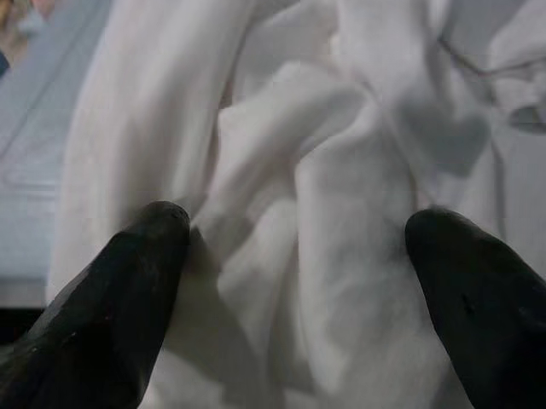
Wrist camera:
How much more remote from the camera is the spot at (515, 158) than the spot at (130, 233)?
4 cm.
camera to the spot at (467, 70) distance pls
12 cm.
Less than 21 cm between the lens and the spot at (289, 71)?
Yes.
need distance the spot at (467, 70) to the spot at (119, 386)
14 cm.
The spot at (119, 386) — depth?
6 cm.
